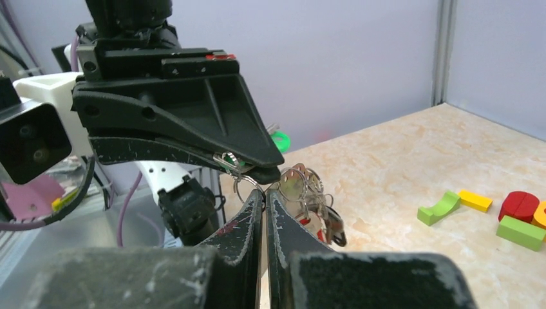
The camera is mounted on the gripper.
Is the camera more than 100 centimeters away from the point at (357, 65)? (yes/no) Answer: No
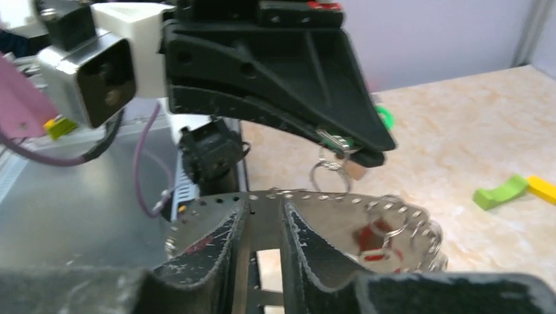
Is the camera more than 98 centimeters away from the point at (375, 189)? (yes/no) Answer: No
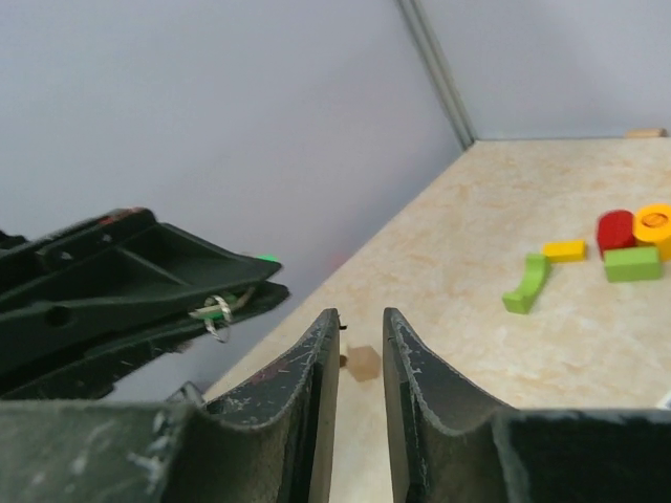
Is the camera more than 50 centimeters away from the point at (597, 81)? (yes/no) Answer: Yes
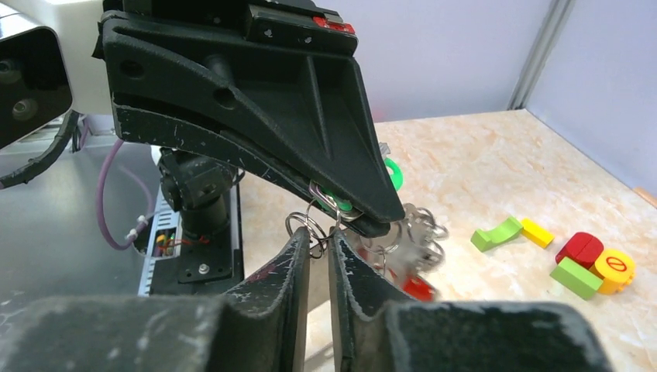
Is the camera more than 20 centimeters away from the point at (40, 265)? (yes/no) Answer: Yes
